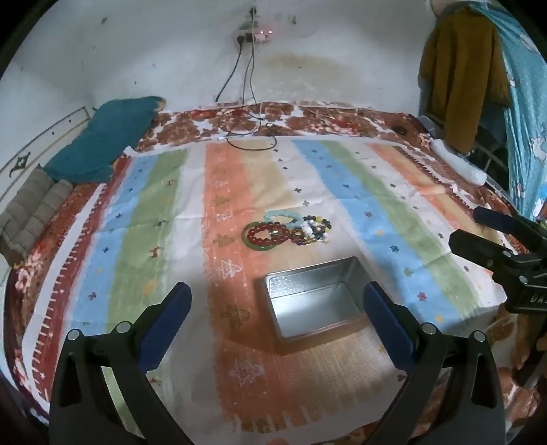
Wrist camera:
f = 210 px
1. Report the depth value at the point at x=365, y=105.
1.053 m
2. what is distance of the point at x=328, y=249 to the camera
0.387 m
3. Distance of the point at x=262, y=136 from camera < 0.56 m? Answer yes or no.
no
